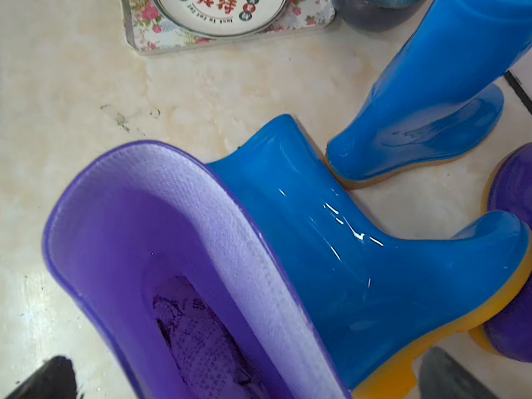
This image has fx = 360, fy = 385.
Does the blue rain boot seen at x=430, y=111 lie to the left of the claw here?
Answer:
No.
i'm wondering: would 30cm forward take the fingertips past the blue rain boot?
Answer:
Yes.
